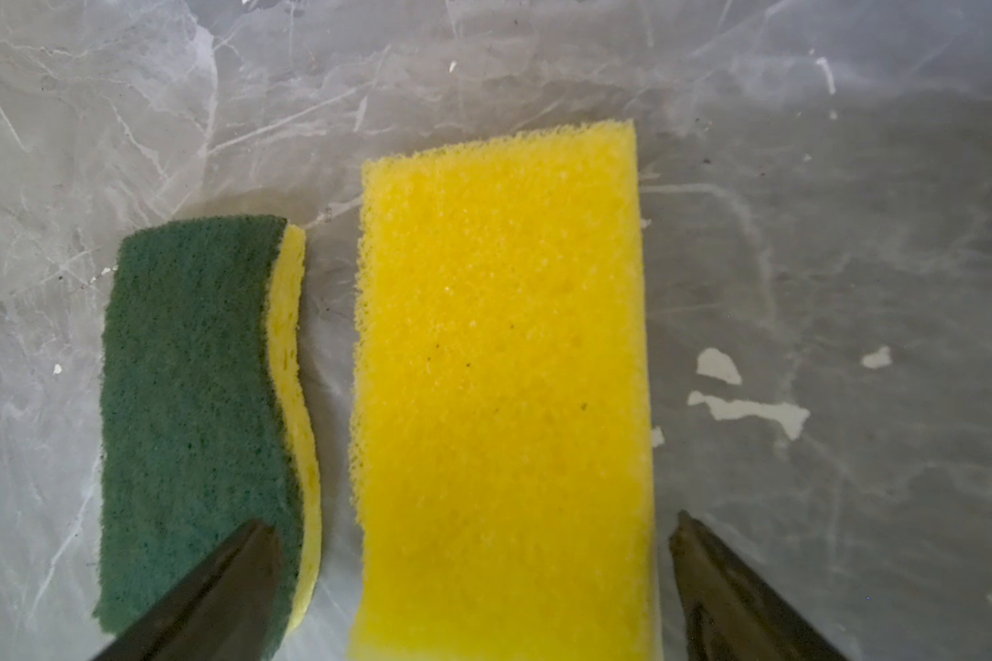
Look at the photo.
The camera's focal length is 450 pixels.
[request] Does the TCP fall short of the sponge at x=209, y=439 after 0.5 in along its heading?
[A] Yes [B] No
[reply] A
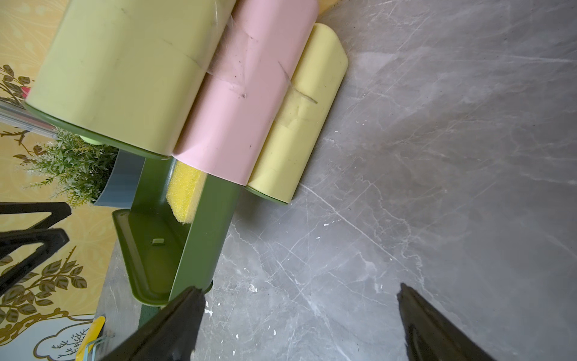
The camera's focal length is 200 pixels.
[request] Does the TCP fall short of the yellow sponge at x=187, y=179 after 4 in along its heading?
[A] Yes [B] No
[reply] A
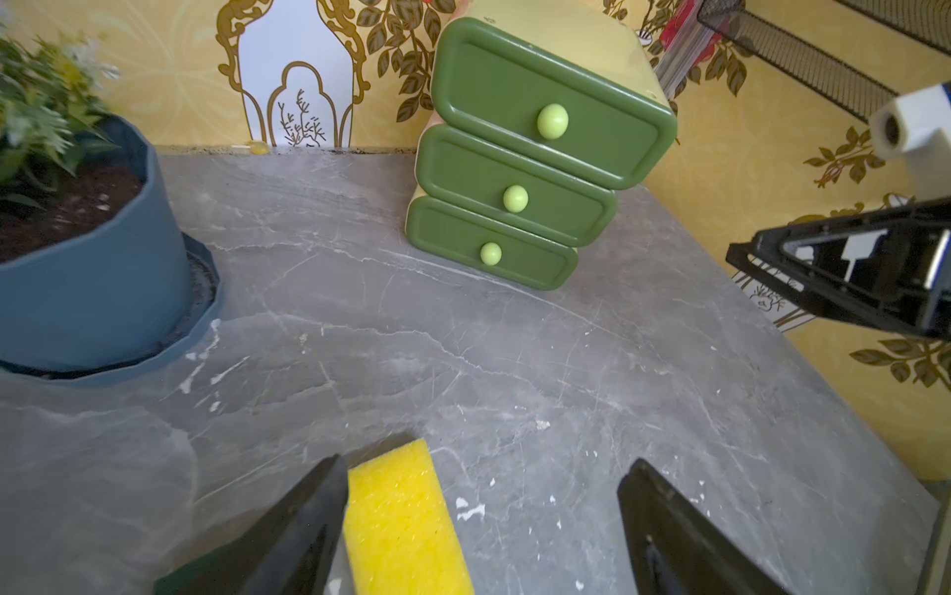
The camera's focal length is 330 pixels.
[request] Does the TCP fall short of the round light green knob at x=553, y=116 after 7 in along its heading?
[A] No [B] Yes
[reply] B
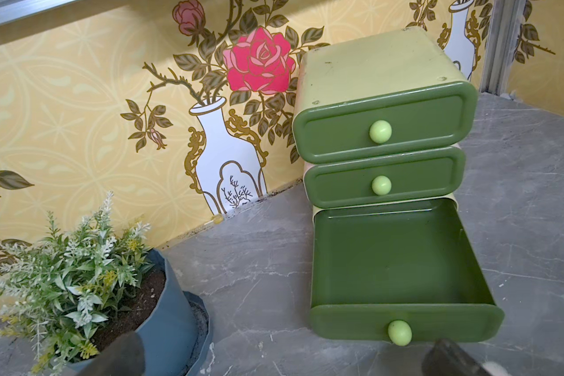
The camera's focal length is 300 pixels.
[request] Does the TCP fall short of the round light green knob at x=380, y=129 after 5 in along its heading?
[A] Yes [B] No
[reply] A
